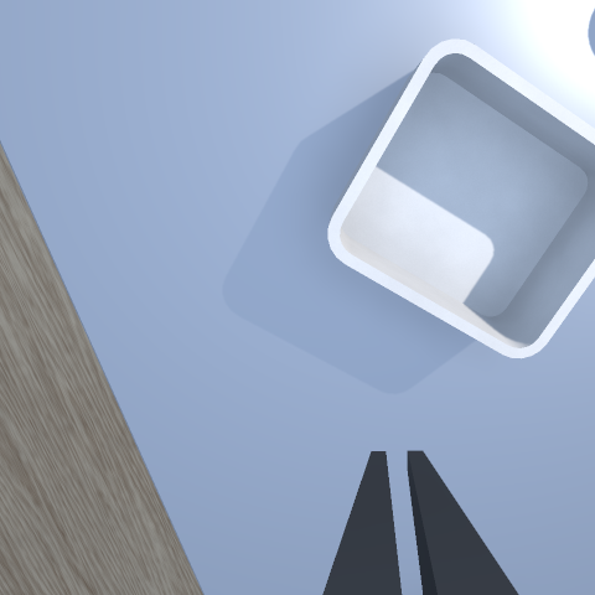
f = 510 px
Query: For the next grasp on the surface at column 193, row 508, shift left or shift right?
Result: left
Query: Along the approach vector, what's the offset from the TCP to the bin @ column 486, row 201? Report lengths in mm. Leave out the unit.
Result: 175
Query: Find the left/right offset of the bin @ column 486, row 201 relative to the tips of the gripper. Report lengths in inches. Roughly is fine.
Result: right by 3
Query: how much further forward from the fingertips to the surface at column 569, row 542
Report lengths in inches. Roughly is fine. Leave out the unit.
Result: 7
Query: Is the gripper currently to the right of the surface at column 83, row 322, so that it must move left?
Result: yep
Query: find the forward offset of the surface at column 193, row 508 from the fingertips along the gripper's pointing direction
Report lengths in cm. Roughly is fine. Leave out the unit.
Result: 17
